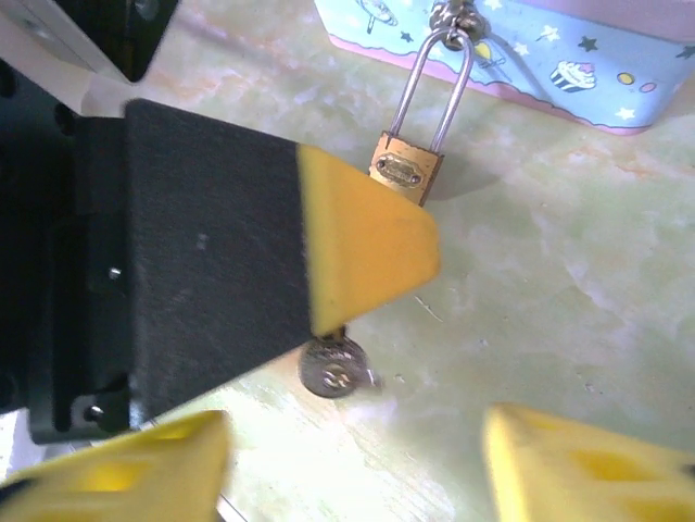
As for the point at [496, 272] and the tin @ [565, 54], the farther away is the point at [496, 272].
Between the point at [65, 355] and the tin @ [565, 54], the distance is 183 mm.
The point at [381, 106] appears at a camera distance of 220 mm.
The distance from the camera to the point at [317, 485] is 182 mm.
